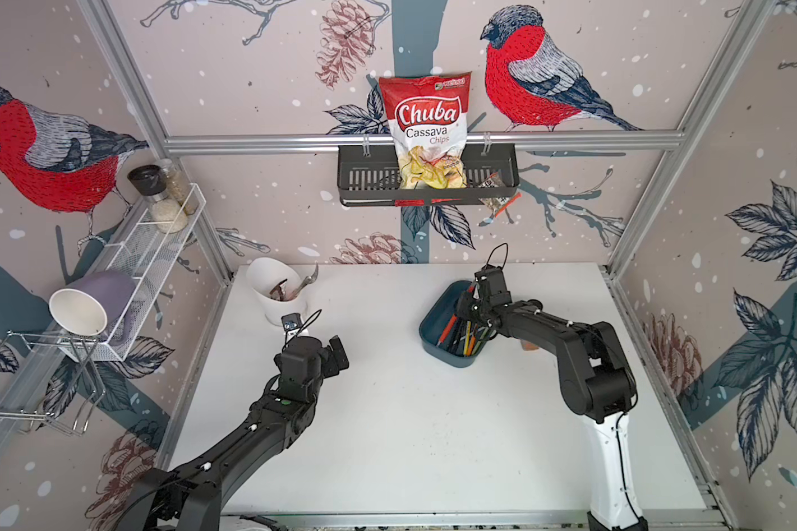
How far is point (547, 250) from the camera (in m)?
1.24
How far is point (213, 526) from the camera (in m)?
0.44
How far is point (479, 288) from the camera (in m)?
0.91
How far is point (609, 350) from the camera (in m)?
0.63
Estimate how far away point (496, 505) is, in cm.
82.7
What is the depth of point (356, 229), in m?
1.19
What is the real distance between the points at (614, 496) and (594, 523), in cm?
7.9
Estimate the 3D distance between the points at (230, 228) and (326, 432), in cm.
65.5
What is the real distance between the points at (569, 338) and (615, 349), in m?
0.07
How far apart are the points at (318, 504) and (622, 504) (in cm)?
55.3
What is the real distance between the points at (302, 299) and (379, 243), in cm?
31.2
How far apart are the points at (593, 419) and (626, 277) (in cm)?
80.1
